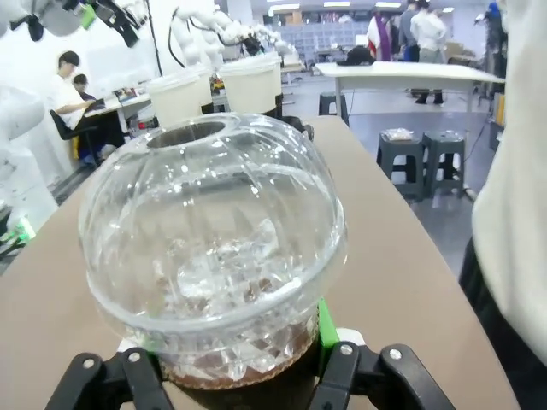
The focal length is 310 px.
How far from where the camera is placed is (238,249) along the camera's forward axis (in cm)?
9.0

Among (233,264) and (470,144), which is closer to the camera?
(233,264)

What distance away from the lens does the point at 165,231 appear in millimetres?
92

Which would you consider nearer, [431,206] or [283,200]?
[283,200]

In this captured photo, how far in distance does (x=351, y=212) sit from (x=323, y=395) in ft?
1.008

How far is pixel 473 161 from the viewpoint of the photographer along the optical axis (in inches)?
95.11

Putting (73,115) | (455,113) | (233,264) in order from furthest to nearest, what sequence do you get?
1. (455,113)
2. (73,115)
3. (233,264)

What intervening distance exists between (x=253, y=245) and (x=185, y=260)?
0.068ft

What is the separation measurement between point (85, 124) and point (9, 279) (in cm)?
276.9

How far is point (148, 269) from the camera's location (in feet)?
0.290

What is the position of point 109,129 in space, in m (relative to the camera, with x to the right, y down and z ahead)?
(-1.619, -0.822, 2.684)

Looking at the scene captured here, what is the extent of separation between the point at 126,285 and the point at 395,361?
3.49 inches

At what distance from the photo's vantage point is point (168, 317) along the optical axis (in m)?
0.083

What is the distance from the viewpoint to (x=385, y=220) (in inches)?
13.55

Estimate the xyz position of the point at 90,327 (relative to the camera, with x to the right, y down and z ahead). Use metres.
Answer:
(-0.181, 0.113, 0.252)

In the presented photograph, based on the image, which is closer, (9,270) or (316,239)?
(316,239)

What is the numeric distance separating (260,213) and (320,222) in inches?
0.75

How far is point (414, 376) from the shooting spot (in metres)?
0.079

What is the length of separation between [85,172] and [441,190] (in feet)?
12.481

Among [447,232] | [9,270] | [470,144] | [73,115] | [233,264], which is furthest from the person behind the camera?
[470,144]

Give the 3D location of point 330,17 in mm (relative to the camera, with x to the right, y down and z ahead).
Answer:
(1103, -3833, 5172)

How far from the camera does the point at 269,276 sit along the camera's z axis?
0.088 m

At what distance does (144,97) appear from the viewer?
80.08 inches
